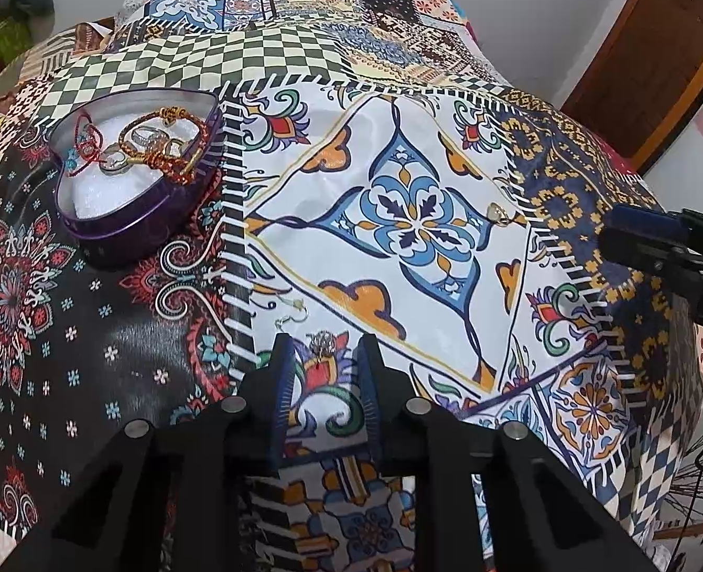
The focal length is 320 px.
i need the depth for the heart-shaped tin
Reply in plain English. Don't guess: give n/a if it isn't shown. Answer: About 10.5 cm from the camera.
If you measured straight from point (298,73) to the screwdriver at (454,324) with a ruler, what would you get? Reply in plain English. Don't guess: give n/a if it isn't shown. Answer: n/a
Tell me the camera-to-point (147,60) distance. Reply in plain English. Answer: Roughly 16.2 cm from the viewpoint.
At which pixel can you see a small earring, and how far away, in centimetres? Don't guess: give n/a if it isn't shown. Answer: (324,342), 12.6 cm
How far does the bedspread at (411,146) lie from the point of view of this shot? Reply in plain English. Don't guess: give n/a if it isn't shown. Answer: Maybe 18.3 cm.
